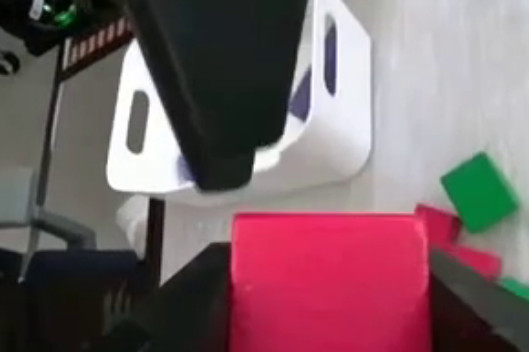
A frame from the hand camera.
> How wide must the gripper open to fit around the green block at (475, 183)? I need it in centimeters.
Approximately 3.0 centimeters.
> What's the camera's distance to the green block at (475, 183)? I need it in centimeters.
The green block at (475, 183) sits about 33.1 centimeters away.
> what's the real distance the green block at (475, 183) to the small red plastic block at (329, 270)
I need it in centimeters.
It comes to 26.6 centimeters.
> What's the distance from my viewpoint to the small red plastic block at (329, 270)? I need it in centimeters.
Approximately 9.1 centimeters.
